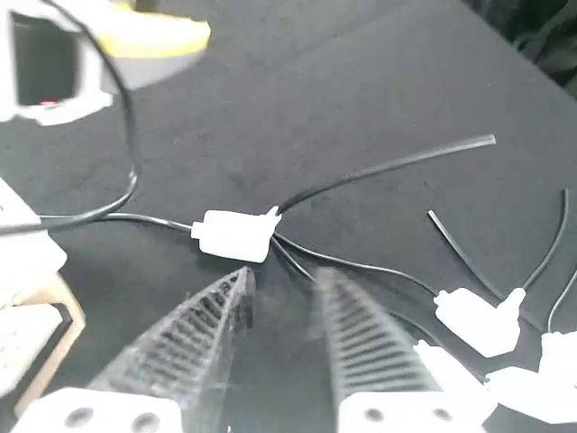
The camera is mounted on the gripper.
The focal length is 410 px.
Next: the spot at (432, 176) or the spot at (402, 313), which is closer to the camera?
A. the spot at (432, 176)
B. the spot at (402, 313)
B

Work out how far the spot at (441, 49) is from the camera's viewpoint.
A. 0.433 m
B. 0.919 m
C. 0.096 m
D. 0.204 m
A

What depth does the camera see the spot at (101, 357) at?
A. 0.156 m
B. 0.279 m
B

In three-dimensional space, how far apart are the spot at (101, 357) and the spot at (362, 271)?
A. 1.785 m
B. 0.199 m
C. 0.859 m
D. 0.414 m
B

